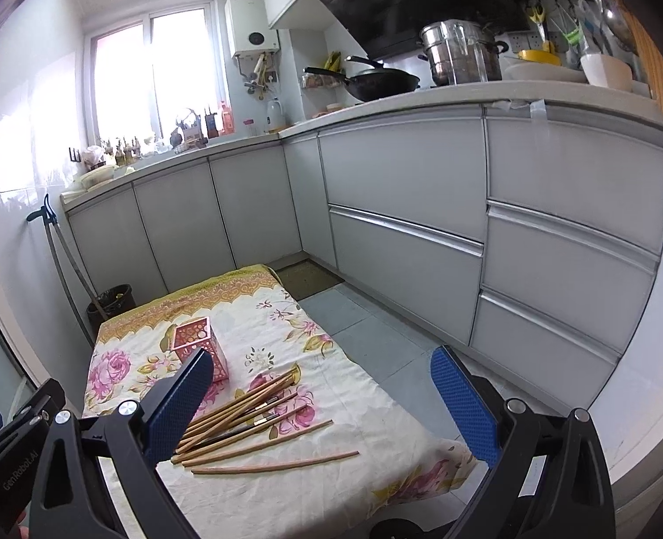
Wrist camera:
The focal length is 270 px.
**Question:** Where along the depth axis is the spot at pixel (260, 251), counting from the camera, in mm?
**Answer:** 1443 millimeters

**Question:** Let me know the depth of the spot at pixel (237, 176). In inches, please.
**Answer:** 49.0 inches

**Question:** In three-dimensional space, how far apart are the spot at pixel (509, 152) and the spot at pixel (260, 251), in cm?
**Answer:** 127.3 centimeters

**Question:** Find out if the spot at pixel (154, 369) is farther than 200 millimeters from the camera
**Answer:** yes

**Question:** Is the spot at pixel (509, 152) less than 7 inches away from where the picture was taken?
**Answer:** no

